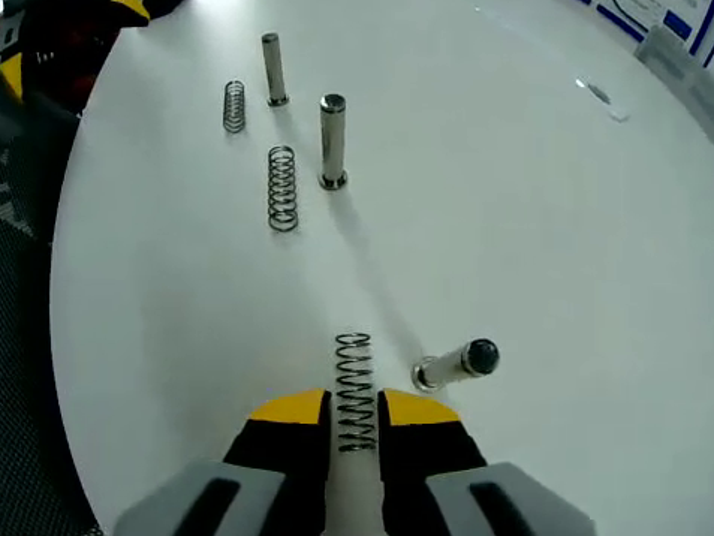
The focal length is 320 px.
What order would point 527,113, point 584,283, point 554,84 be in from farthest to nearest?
point 554,84 → point 527,113 → point 584,283

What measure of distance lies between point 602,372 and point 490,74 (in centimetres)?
27.7

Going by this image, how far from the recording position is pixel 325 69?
23.0 centimetres

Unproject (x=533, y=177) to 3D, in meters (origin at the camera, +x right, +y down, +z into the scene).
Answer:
(0.125, -0.062, 0.192)

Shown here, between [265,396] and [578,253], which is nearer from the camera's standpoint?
[265,396]

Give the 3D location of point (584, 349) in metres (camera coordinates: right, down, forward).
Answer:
(0.129, 0.050, 0.142)

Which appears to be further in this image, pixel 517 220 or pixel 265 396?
pixel 517 220

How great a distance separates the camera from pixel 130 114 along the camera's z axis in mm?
204

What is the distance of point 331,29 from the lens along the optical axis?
27.0cm

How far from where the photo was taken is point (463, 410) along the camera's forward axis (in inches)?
5.10

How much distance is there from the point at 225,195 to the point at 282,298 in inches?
2.91

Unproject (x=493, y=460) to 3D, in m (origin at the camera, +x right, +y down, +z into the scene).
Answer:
(0.063, 0.092, 0.119)

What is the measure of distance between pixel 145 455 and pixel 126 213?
0.145 metres

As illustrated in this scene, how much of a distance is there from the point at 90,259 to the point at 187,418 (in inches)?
4.67

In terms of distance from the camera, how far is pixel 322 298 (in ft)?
0.487

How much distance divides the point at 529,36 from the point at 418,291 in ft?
1.481

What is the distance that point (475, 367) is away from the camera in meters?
0.082

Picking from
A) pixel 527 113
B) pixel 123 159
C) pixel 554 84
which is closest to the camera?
pixel 123 159

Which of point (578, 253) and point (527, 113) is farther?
point (527, 113)

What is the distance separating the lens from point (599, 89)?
283mm

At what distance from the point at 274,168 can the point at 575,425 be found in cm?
22.9

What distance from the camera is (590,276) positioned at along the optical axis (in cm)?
16.2

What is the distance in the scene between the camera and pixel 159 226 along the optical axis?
159mm
